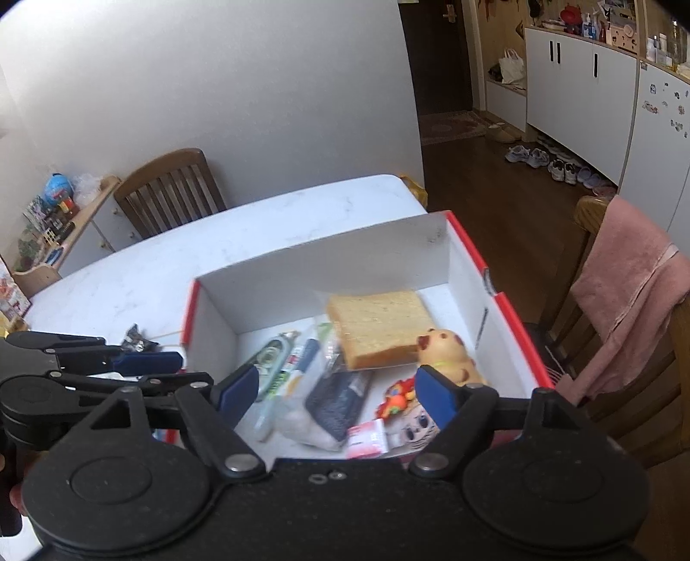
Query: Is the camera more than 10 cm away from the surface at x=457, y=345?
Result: yes
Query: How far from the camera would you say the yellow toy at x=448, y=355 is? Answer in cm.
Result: 25.6 cm
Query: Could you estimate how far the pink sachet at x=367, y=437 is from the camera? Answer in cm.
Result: 25.2 cm
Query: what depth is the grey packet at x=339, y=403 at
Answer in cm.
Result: 28.7 cm
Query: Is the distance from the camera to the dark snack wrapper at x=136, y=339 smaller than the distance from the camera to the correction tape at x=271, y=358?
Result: no
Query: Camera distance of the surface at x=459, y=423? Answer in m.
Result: 0.071 m
